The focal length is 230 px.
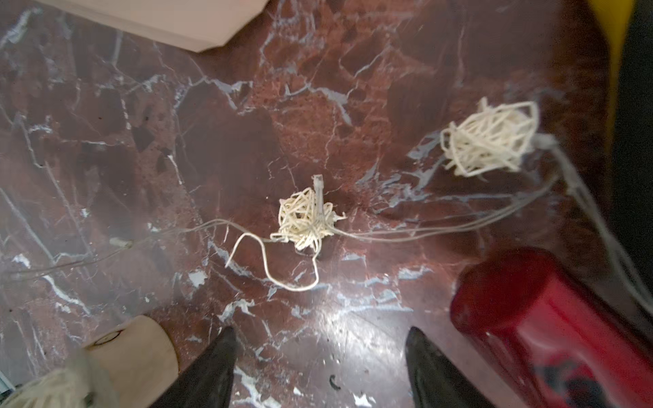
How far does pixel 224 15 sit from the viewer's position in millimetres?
139

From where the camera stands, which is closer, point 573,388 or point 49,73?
point 573,388

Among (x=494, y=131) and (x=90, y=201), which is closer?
(x=494, y=131)

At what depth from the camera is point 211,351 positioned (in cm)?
7.8

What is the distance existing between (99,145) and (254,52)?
0.658 ft

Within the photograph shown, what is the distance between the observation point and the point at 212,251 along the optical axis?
19.2 cm

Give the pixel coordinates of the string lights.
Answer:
[305, 221]

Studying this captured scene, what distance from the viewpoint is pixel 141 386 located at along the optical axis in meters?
0.189

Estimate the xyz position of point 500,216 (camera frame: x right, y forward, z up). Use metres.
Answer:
(0.093, 0.117, -0.005)

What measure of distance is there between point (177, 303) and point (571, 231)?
28.4 cm

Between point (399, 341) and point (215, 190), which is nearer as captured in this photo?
point (399, 341)

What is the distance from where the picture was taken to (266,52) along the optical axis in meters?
0.156

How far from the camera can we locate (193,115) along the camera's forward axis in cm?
18.5

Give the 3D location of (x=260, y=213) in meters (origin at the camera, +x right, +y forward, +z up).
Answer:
(-0.044, 0.171, -0.006)

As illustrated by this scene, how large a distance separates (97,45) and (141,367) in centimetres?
28.0

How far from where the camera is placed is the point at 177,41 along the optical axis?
0.503 feet

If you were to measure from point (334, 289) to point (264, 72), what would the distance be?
14.6 cm

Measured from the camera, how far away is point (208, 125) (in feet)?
0.593
